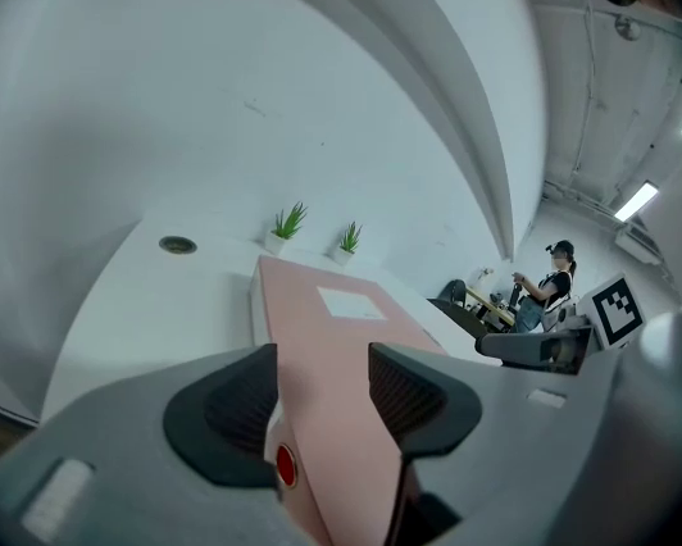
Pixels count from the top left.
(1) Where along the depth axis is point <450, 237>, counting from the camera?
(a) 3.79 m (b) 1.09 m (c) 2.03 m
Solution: (b)
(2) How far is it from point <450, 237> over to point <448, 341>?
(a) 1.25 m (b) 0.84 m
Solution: (b)
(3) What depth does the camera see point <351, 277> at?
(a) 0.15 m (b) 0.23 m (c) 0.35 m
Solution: (c)
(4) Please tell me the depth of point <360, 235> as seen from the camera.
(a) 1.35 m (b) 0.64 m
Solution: (b)
